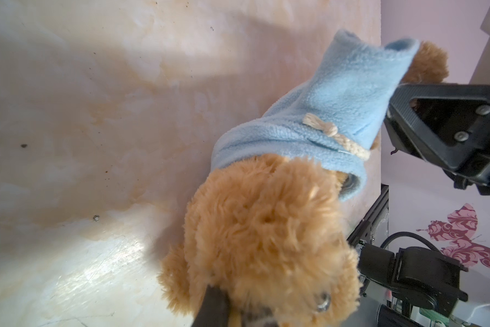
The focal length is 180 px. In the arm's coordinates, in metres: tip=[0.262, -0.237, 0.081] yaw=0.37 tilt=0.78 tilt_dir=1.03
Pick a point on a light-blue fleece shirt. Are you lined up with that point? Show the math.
Light-blue fleece shirt: at (346, 94)
Where the gripper would land if it went straight down: (174, 219)
Error right in the image ≈ 0.056 m
Error up in the image ≈ 0.082 m
Image right, in the arm's axes = (cos(yaw), sin(yaw)) = (cos(0.37), sin(0.37)) = (0.932, 0.362)
Image up, in the arm's axes = (-sin(yaw), cos(yaw)) = (-0.362, 0.932)
Move = error right × image right + error up × image up = 0.056 × (0.932, 0.362) + 0.082 × (-0.362, 0.932) = (0.023, 0.097) m
New position = tip + move = (0.262, -0.237) + (0.023, 0.097) = (0.285, -0.140) m
Length of the move = √(0.023² + 0.097²) = 0.100 m
Lined up (within 0.02 m)? 0.100 ≥ 0.02, so no
